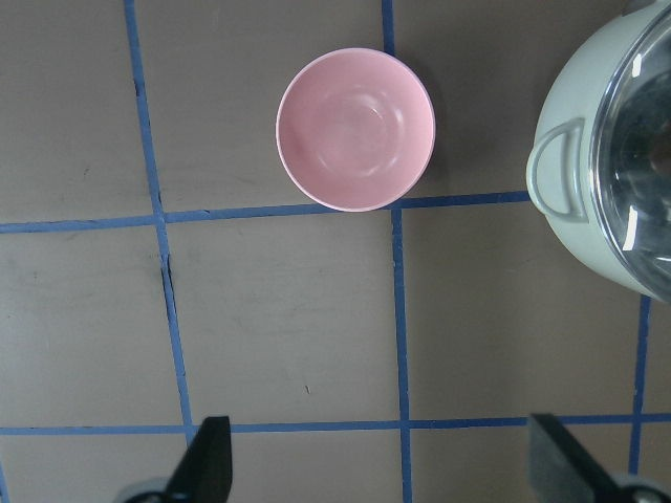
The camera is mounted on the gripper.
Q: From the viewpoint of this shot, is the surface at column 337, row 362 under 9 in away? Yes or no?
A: no
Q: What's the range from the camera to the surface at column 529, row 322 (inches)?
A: 19.1 in
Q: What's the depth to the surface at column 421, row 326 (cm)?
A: 49.5 cm
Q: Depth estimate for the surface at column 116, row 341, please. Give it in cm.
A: 52.3 cm
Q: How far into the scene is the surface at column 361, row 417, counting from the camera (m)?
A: 0.521 m
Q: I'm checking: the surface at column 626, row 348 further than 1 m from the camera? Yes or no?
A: no
